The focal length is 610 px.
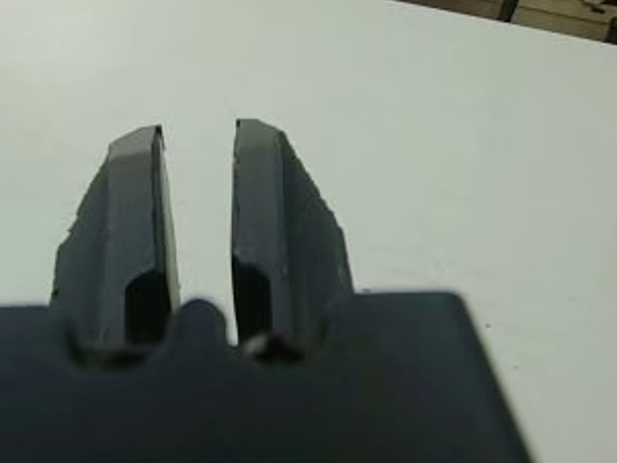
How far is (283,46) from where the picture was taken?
458 millimetres

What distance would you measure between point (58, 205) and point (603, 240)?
0.258 meters

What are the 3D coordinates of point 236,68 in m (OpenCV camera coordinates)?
(-0.049, -0.113, 0.411)

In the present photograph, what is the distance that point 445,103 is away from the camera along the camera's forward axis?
421 millimetres

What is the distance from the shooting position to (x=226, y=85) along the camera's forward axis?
0.390 metres

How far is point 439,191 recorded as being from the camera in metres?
0.328

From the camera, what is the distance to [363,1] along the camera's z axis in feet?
1.903

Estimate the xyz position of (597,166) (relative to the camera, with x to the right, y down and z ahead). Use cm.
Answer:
(16.7, -3.9, 38.5)

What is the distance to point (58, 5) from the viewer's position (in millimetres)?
455

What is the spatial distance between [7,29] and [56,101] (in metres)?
0.124

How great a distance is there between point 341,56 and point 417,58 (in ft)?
0.204

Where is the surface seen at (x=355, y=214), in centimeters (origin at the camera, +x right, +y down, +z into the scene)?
(2.2, -0.9, 29.7)

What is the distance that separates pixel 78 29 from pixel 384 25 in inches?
10.28

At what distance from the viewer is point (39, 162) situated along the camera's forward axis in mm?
280

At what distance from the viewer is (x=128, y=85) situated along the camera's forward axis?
1.202ft

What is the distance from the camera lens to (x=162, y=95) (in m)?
0.360
